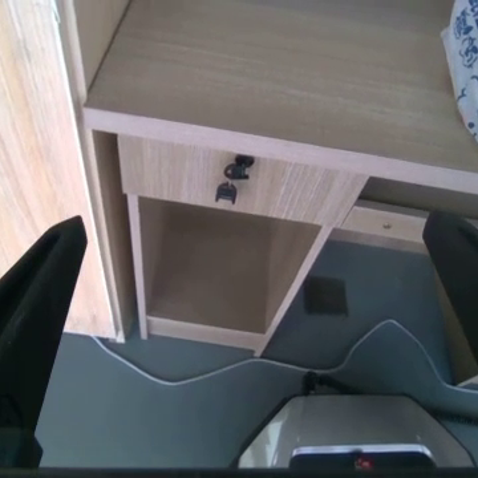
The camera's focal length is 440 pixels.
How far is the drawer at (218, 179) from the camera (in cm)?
53.4
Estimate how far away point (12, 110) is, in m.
0.461
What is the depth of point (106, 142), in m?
0.551
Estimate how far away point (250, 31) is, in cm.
55.2
